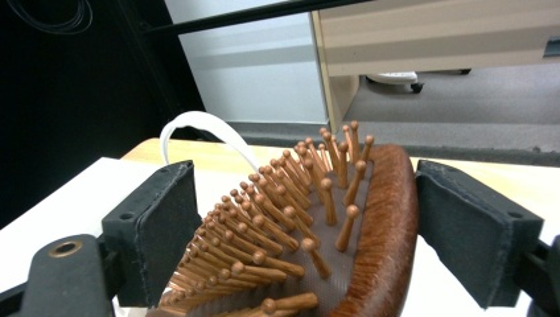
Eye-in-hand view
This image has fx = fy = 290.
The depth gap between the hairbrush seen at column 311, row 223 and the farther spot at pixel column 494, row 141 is 113.7 centimeters.
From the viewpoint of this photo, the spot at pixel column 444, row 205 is 7.9 centimeters away.
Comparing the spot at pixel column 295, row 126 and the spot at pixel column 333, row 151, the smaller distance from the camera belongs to the spot at pixel column 333, row 151.
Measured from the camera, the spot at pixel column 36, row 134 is 111.1 centimeters away.
